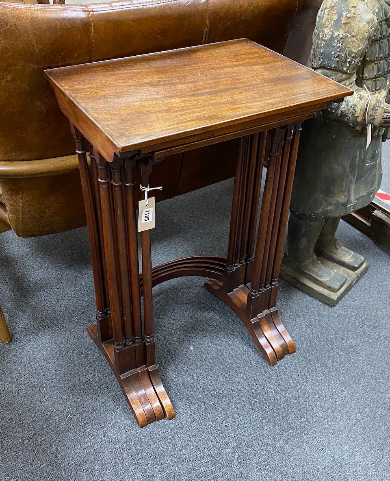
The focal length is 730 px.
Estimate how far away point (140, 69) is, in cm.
141.7
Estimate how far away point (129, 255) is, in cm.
141.8
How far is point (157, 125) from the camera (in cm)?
124.1
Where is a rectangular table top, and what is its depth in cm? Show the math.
Location: (187, 94)
Edges: (59, 104), (348, 89)
Size in pixels = √((348 - 59)² + (104 - 89)²) = 289 px
True size ≈ 53.1 cm
Distance from the camera = focal length · true size / size in pixels = 730 · 53.1 / 289 = 134.1 cm
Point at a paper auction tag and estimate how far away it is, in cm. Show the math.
Location: (146, 215)
Edges: (144, 230), (148, 199)
Size in pixels = √((148 - 144)² + (230 - 199)²) = 31 px
True size ≈ 5.8 cm
Distance from the camera = focal length · true size / size in pixels = 730 · 5.8 / 31 = 136.6 cm
